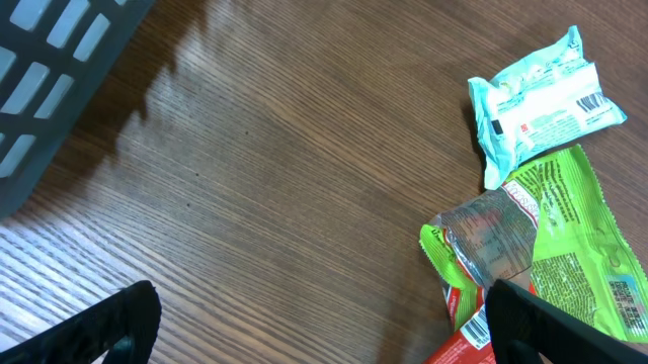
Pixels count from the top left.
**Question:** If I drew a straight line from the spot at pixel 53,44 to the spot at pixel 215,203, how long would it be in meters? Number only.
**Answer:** 0.124

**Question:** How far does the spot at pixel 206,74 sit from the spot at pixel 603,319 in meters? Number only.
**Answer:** 0.332

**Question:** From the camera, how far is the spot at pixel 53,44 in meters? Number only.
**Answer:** 0.149

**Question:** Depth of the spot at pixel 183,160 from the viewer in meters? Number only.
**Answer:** 0.230

